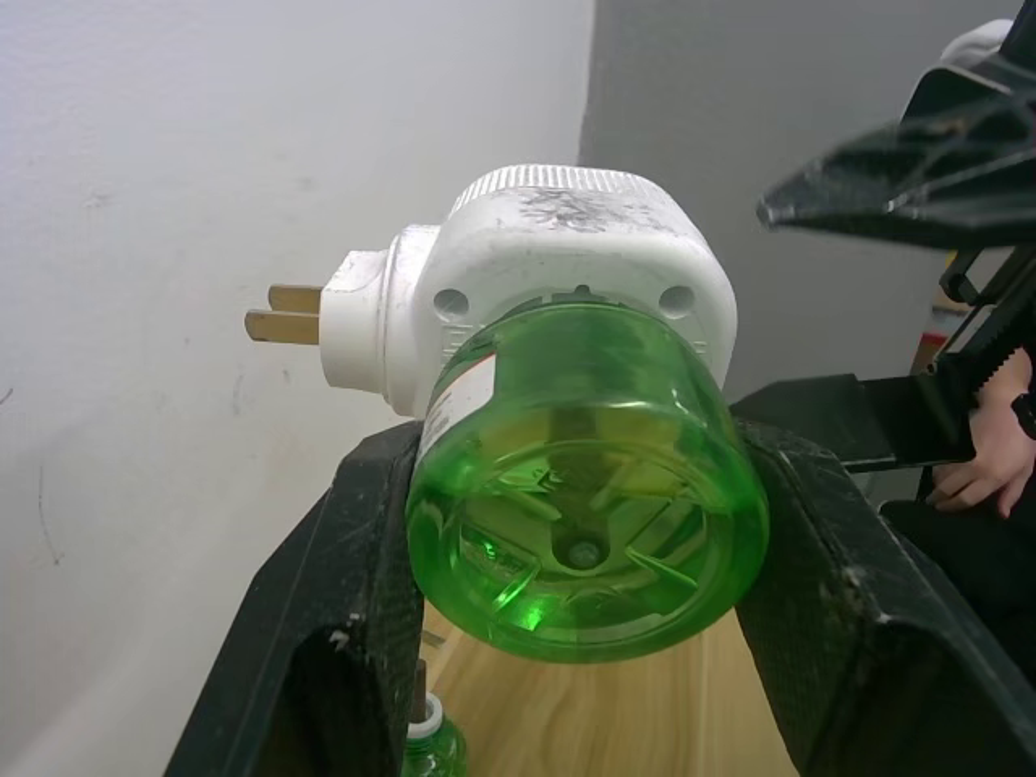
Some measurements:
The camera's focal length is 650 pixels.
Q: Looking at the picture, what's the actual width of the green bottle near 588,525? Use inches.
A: 1.5
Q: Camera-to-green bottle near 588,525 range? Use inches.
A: 2.9
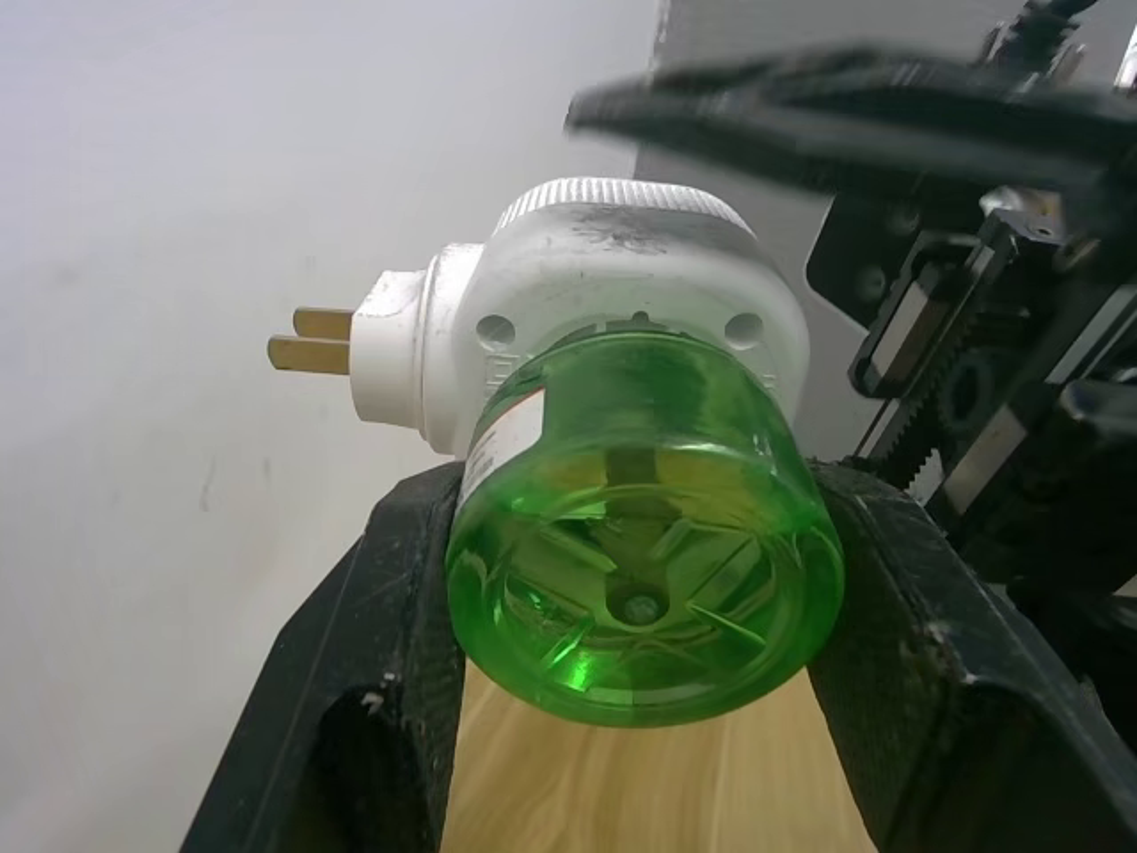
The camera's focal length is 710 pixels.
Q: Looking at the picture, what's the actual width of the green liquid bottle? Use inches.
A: 1.4
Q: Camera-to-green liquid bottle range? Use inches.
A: 2.8
